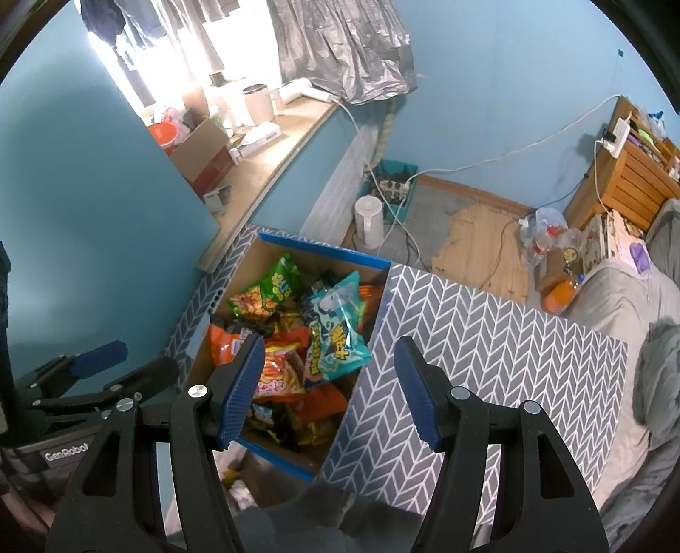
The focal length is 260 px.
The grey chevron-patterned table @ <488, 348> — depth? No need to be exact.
approximately 36 centimetres
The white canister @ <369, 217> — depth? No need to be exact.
approximately 108 centimetres
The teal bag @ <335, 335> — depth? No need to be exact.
approximately 32 centimetres
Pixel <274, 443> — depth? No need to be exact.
approximately 31 centimetres
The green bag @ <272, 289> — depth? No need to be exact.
approximately 40 centimetres
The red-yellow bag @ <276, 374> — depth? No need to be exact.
approximately 30 centimetres
